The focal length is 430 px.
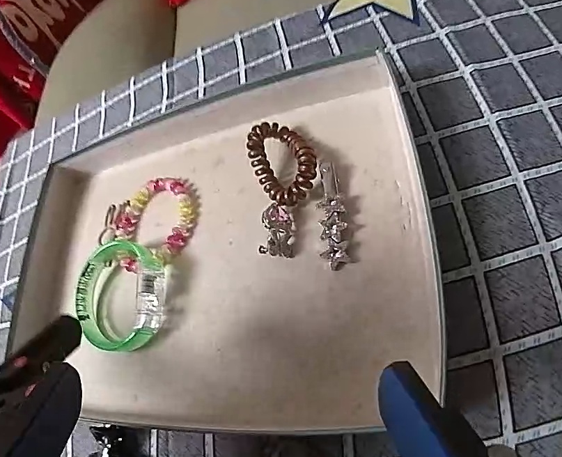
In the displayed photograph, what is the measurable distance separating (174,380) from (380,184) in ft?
0.546

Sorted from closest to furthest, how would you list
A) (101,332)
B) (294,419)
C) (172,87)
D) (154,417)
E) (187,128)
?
(294,419), (154,417), (101,332), (187,128), (172,87)

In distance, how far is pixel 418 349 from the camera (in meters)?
0.197

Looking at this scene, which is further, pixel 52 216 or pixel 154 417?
pixel 52 216

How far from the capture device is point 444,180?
0.231 m

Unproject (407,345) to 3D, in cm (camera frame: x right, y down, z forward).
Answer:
(6.4, 5.6, 20.0)

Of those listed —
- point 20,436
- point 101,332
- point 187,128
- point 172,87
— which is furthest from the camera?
point 172,87

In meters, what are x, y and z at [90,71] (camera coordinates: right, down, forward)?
(-0.280, -0.243, 0.573)

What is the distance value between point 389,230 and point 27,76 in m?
0.818

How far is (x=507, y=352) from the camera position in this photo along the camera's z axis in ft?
0.591

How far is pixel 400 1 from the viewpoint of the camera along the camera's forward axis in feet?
1.005

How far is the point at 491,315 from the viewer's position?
7.51 inches

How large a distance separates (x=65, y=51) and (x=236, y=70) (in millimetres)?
485

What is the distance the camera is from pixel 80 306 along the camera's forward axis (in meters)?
0.272

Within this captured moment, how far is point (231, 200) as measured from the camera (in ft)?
0.909

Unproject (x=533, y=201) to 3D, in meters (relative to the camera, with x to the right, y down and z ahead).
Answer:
(0.138, -0.016, 0.205)

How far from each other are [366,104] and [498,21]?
0.423 ft

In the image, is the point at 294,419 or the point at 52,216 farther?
the point at 52,216

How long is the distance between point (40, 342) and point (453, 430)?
0.170 metres

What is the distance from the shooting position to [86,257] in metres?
0.312

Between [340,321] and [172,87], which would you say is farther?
[172,87]

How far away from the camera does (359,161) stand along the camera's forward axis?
10.02 inches

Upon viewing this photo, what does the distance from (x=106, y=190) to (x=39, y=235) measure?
0.227 feet
